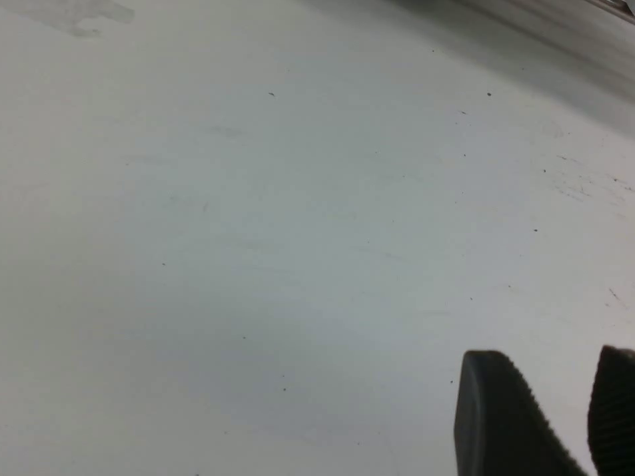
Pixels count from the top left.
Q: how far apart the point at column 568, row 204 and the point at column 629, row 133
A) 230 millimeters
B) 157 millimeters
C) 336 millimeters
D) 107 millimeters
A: B)
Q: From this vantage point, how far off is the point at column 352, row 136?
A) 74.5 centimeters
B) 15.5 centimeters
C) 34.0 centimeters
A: C)
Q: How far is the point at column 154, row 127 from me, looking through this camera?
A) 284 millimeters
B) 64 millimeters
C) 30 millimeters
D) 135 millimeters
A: A)
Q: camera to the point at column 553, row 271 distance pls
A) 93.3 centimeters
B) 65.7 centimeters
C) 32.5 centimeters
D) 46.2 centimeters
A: C)
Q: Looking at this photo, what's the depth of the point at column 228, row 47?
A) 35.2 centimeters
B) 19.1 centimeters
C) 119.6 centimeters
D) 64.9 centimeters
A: A)
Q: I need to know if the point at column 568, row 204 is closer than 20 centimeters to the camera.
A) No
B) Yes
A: A)
